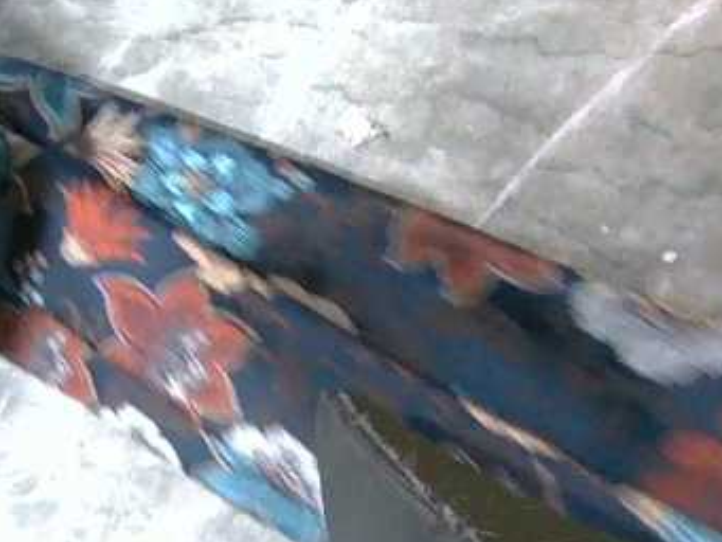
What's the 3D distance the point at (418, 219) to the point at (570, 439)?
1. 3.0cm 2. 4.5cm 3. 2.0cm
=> 2
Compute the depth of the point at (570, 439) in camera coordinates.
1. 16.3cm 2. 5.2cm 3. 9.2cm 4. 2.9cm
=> 1
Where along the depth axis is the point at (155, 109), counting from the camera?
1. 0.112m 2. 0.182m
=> 2
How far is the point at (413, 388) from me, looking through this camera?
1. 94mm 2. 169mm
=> 2
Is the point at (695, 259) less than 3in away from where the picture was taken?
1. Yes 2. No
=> 2
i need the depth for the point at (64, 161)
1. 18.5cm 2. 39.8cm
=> 1
